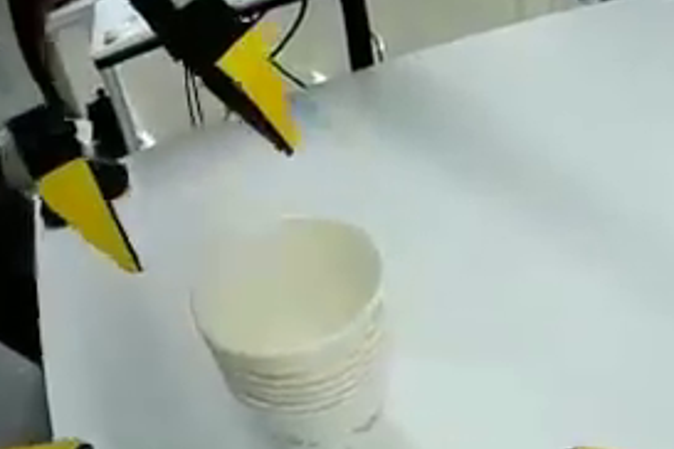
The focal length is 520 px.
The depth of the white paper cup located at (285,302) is 19.4 centimetres.
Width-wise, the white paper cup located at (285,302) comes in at 6.4 centimetres.
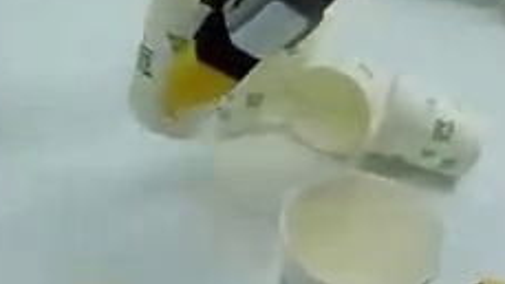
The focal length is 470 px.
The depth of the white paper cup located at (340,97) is 36.9 centimetres.
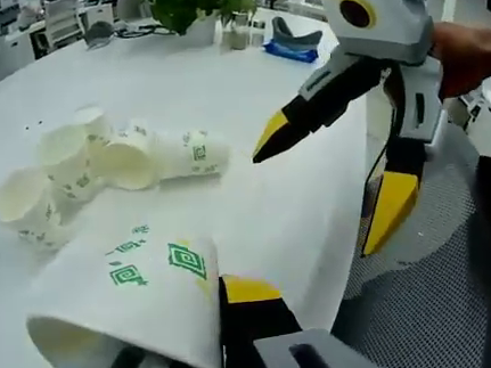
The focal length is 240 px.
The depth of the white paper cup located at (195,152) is 28.9 centimetres.
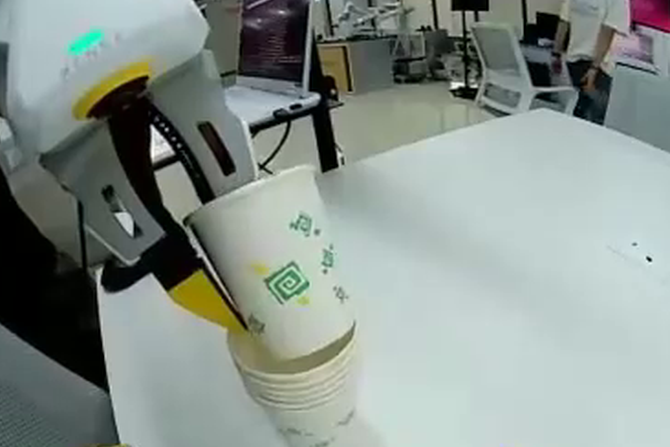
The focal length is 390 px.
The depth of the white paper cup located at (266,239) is 16.6 centimetres.
